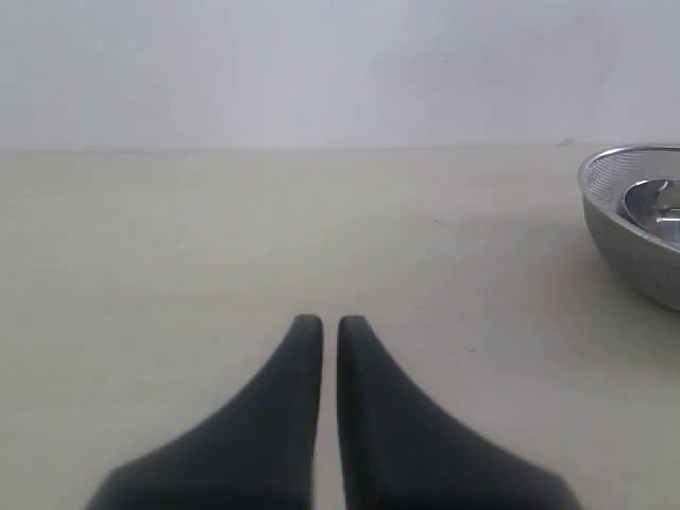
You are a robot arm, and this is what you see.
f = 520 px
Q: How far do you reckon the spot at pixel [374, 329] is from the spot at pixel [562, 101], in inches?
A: Best guess: 18.3 in.
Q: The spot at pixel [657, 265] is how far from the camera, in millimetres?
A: Estimated at 379 mm.
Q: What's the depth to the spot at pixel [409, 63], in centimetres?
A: 63.7 cm.
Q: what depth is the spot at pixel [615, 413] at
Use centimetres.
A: Around 33.0 cm.
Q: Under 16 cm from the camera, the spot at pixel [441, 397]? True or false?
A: false
